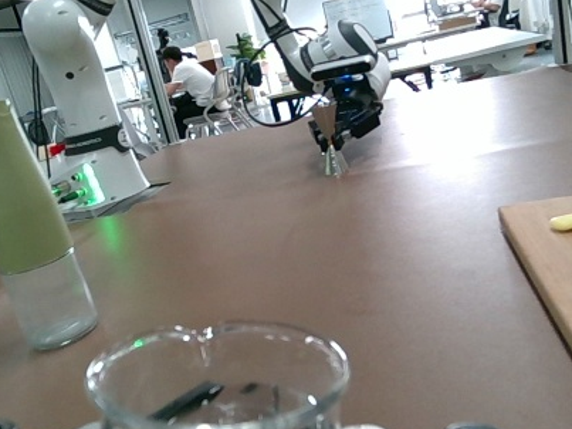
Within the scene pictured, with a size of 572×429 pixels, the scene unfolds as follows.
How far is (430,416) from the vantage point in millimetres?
325

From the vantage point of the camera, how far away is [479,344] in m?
0.382

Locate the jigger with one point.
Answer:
[327, 128]

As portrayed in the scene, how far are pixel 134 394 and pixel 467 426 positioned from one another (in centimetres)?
7.3

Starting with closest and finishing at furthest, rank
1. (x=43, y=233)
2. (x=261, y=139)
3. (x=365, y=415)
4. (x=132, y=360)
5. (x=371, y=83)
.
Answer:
(x=132, y=360), (x=365, y=415), (x=43, y=233), (x=371, y=83), (x=261, y=139)

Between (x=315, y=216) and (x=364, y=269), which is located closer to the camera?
(x=364, y=269)

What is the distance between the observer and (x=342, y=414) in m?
0.345

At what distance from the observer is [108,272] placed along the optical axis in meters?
0.706

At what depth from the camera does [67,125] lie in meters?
1.017

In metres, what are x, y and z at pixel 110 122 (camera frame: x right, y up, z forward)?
(-0.335, 0.175, 1.036)

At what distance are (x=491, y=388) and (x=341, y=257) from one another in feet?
0.853

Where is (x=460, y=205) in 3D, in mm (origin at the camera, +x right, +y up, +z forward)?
(203, 11, 642)

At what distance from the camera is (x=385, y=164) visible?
0.899m

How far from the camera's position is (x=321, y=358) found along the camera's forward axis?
0.144 m

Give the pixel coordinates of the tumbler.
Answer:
(216, 418)

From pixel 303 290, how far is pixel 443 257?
136 mm

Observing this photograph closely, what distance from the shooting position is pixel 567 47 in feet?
4.622

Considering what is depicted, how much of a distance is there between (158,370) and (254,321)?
0.352 m

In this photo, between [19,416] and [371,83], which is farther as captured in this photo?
[371,83]
